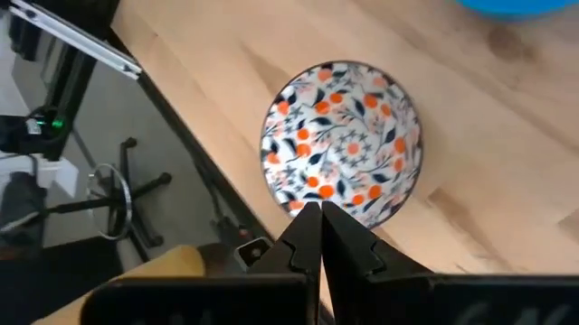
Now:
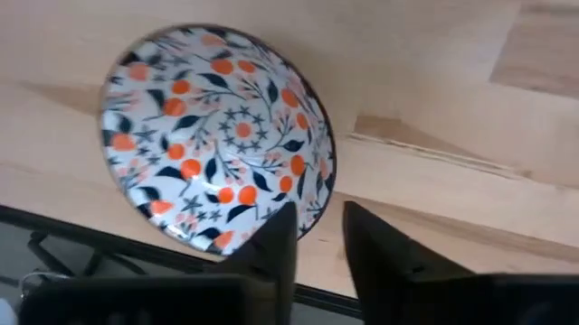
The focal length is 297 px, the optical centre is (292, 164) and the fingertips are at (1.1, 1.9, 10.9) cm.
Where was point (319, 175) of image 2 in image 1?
[389, 201]
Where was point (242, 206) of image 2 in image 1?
[318, 195]
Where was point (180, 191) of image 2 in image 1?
[288, 159]
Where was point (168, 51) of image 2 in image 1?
[349, 74]
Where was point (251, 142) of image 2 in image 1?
[352, 159]
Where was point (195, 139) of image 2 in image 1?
[319, 135]
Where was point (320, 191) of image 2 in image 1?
[383, 212]
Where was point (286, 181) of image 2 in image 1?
[359, 197]
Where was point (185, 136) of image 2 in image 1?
[315, 129]
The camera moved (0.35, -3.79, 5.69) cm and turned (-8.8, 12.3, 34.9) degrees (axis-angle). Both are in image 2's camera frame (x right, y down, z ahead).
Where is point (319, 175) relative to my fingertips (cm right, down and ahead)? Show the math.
Same point in image 1: (389, 201)
Lens distortion: small
With the camera's turn undone = (389, 201) rotated by (8.8, -12.3, -34.9) degrees = (316, 116)
Parallax in y = 116 − 175 = -59 px
Pixels from centre = 116 − 164 = -48 px
Depth = (focal length × move down − pixels from centre × move ahead) / parallax = (297 × (-3.79) − (-48) × 5.69) / (-59) = (-1125.63 − (-273.12)) / (-59) = -852.51 / (-59) = 14.4 cm
Right of the camera = (x − centre x) × depth / focal length = (319 − 292) × 14.4 / 297 = 1.3 cm
Down from the camera = (y − centre y) × depth / focal length = (175 − 164) × 14.4 / 297 = 0.5 cm
From the fingertips = (right, down, depth) − fingertips = (1.3, 0.5, 14.4) − (1.1, 1.9, 10.9) = (0.2, -1.4, 3.5) cm
Is that point where the fingertips would close? no
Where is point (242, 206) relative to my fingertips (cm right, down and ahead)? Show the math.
Same point in image 1: (318, 195)
Lens distortion: small
With the camera's turn undone = (318, 195) rotated by (8.8, -12.3, -34.9) degrees = (257, 150)
Parallax in y = 150 − 206 = -56 px
Pixels from centre = 150 − 164 = -14 px
Depth = (focal length × move down − pixels from centre × move ahead) / parallax = (297 × (-3.79) − (-14) × 5.69) / (-56) = (-1125.63 − (-79.66)) / (-56) = -1045.97 / (-56) = 18.7 cm
Right of the camera = (x − centre x) × depth / focal length = (242 − 292) × 18.7 / 297 = -3.1 cm
Down from the camera = (y − centre y) × depth / focal length = (206 − 164) × 18.7 / 297 = 2.6 cm
From the fingertips = (right, down, depth) − fingertips = (-3.1, 2.6, 18.7) − (1.1, 1.9, 10.9) = (-4.2, 0.7, 7.8) cm
Is that point where the fingertips would close? no
